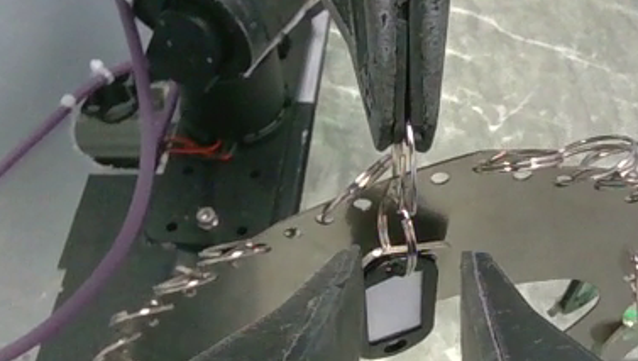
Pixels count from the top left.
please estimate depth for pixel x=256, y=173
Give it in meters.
0.455
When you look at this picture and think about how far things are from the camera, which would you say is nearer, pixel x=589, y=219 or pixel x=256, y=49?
pixel x=589, y=219
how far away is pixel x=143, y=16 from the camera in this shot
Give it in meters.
0.397
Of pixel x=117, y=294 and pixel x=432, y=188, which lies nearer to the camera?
pixel x=432, y=188
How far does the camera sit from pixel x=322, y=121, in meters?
0.489
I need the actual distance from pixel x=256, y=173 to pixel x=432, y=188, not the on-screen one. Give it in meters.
0.302
